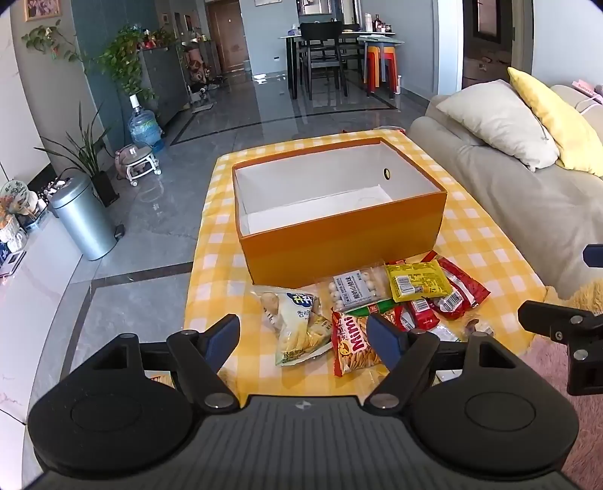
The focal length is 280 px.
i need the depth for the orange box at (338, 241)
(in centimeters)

36.6 cm.

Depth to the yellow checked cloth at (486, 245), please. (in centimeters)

42.4 cm.

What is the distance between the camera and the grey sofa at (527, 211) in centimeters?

52.2 cm.

